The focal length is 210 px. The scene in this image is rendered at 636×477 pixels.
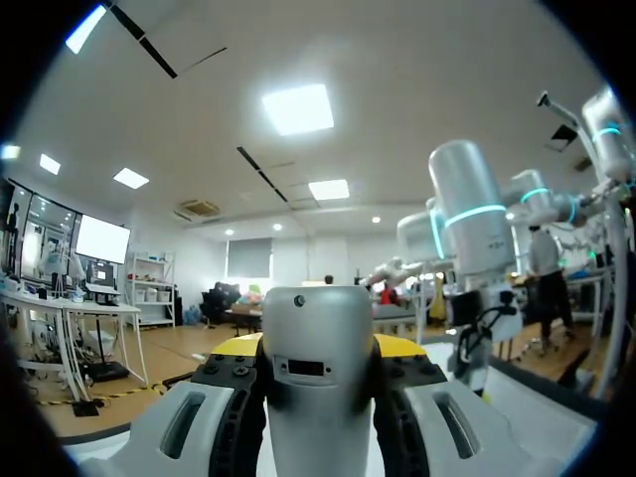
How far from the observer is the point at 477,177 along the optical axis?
0.213 meters

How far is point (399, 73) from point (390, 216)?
3.374 meters

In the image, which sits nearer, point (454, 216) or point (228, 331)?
point (454, 216)

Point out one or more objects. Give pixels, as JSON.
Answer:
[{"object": "probe", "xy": [319, 319]}]

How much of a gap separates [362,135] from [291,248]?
3608 millimetres

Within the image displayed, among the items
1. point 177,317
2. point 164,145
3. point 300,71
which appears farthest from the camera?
point 177,317

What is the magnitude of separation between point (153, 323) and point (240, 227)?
305.6 centimetres

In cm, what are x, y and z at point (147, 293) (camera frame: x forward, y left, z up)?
(310.9, 357.5, -98.1)

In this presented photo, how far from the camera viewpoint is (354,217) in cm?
449.0

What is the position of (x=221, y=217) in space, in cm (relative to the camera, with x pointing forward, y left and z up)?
(444.0, 234.9, 65.7)

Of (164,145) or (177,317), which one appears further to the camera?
(177,317)

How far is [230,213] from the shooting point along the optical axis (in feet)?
13.900

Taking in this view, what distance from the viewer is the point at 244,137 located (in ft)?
6.891

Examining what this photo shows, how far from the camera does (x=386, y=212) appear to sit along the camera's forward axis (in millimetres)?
4270

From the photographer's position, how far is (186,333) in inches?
127.71

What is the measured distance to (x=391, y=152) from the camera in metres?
2.476

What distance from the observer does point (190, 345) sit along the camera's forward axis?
8.585ft

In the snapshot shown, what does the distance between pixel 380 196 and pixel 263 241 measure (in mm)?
3186
